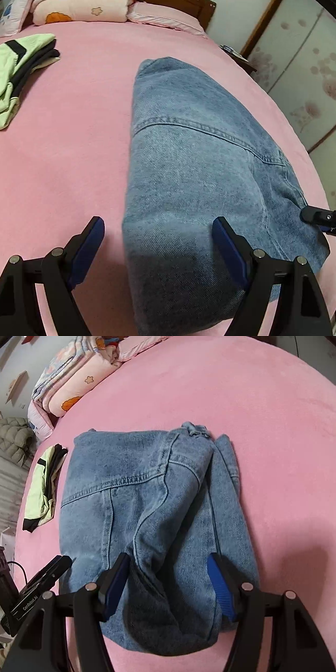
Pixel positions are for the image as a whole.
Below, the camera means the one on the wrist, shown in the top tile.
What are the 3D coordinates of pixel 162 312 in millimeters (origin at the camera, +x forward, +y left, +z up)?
(76, 2, -92)

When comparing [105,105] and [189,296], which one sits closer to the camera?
[189,296]

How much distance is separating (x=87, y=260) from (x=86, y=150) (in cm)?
12.6

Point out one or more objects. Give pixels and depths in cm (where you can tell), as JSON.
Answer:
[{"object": "pink bed", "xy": [50, 168], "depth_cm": 14.0}, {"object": "flowered sliding door", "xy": [319, 74]}, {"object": "folded blue denim garment", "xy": [198, 155], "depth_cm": 14.1}]

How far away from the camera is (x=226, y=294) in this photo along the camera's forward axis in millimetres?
82

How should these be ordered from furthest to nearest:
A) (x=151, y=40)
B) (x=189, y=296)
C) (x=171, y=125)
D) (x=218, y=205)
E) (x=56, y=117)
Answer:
1. (x=151, y=40)
2. (x=56, y=117)
3. (x=171, y=125)
4. (x=218, y=205)
5. (x=189, y=296)

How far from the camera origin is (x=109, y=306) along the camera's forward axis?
0.09 m

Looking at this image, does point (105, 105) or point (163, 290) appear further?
point (105, 105)

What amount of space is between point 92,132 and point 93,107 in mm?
55

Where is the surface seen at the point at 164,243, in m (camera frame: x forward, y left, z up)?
(0.097, 0.002, -0.048)

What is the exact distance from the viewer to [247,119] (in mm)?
215

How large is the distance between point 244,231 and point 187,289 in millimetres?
70

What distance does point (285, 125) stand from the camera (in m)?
0.49

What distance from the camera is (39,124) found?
0.538 feet

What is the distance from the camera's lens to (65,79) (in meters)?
0.23

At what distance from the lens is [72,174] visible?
14.7 cm

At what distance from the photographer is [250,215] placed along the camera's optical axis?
137mm

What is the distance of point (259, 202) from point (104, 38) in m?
0.66
